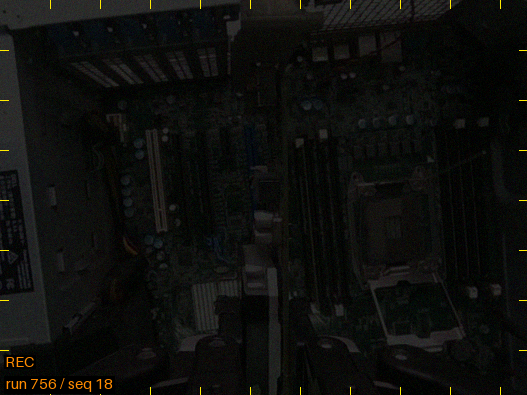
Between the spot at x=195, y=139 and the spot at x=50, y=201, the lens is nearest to the spot at x=50, y=201.
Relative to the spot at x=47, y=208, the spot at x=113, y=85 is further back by 0.102 m.
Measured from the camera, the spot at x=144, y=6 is 0.207 m away.
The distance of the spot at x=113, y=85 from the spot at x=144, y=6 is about 0.140 m.
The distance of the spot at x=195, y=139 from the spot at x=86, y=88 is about 0.096 m.
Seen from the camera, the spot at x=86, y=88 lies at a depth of 0.315 m.
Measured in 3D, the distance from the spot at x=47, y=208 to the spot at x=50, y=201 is 0.007 m.
